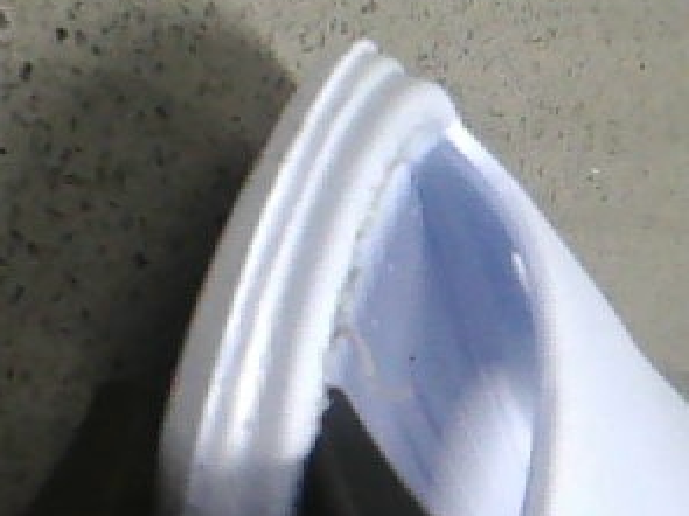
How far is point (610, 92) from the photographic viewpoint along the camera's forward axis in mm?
351

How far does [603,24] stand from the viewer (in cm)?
34.1

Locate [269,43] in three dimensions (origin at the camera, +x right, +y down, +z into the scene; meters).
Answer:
(-0.012, -0.036, 0.190)

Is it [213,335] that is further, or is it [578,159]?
[578,159]

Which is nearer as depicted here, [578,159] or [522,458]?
[522,458]

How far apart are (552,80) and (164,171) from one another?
16.5cm

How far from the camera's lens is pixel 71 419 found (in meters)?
0.154

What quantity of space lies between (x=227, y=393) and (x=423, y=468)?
66 mm

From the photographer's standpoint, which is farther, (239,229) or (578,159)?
(578,159)

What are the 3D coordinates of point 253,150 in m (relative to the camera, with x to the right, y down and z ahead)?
(-0.015, -0.018, 0.188)

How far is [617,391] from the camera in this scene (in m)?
0.165

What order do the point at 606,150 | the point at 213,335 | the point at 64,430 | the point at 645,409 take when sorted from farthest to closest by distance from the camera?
the point at 606,150 → the point at 645,409 → the point at 64,430 → the point at 213,335

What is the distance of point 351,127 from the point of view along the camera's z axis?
12.0 cm

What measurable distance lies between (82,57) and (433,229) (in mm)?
54

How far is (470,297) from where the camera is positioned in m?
0.167

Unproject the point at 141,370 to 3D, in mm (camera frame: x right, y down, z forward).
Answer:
(-29, 16, 166)

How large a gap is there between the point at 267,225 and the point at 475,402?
70 mm

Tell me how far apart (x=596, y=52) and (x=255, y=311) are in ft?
0.839

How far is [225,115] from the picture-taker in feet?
0.590

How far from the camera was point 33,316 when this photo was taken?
146 millimetres

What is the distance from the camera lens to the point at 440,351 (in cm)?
16.6

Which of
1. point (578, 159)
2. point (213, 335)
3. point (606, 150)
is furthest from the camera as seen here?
point (606, 150)
